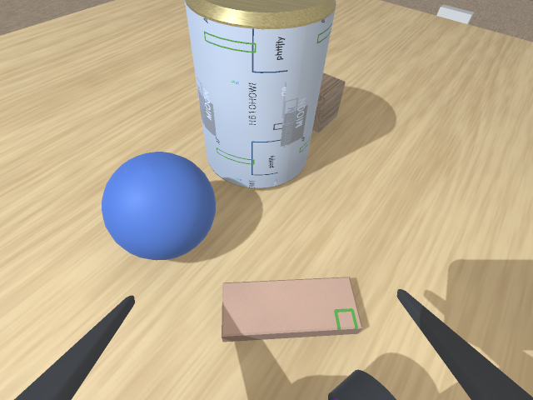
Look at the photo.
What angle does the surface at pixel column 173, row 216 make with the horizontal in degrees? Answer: 52°
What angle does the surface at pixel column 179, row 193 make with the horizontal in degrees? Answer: 37°
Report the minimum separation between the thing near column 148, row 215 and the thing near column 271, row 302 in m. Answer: 0.023 m
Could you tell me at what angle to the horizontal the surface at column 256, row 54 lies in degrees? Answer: 90°
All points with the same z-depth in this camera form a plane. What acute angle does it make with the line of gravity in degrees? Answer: 50°
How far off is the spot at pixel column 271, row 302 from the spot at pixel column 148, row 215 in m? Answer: 0.072 m
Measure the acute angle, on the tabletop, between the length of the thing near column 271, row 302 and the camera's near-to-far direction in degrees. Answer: 83°
